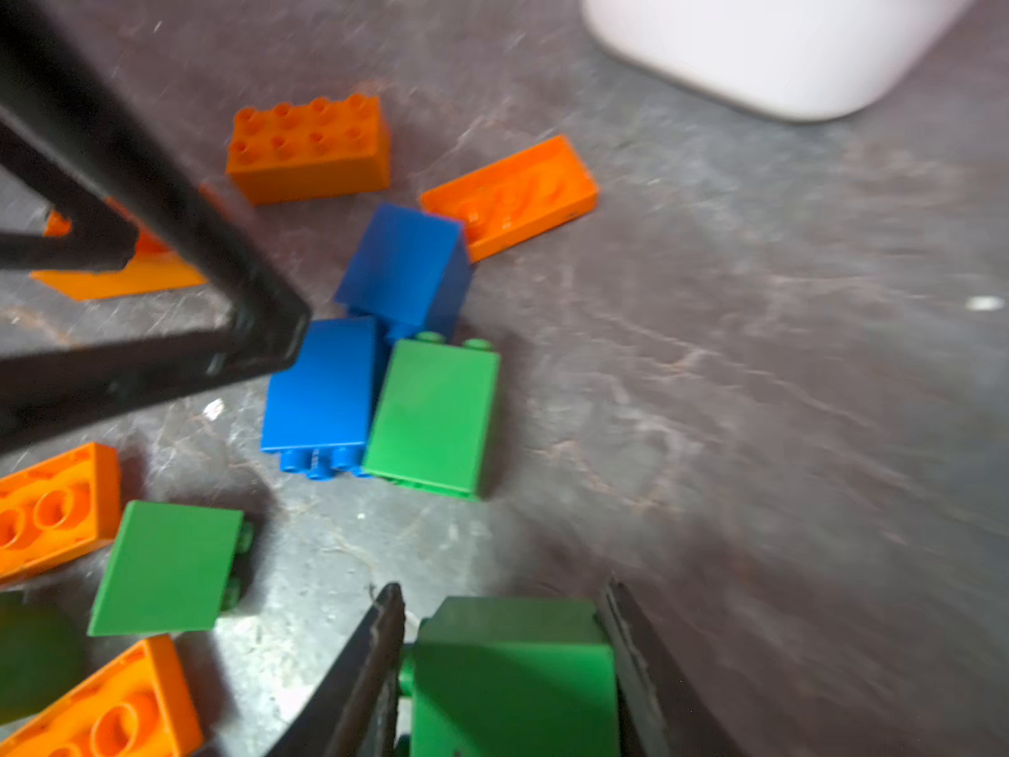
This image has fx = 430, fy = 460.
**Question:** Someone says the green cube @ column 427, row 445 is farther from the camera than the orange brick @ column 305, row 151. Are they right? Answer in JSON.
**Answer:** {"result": "no"}

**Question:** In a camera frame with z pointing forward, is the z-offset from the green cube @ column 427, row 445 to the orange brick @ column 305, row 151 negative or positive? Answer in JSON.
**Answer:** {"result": "positive"}

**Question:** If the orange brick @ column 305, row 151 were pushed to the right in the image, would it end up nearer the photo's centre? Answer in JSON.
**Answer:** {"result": "yes"}

